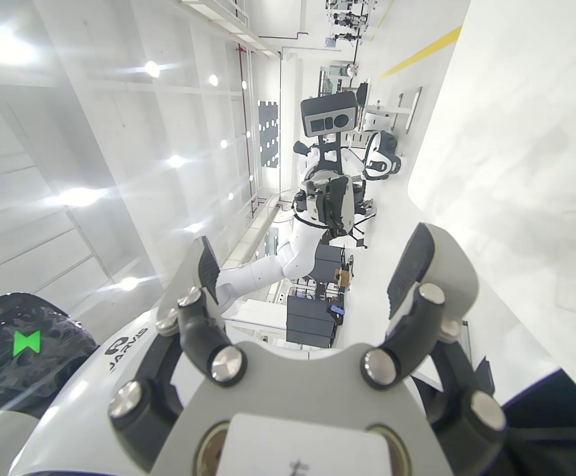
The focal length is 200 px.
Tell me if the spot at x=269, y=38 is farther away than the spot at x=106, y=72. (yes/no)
yes
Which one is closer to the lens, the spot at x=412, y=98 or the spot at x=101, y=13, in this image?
the spot at x=412, y=98
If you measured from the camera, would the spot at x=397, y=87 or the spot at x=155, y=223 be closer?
the spot at x=397, y=87
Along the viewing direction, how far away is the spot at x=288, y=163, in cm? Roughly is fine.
825cm
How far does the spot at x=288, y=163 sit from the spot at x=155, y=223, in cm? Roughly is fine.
515cm
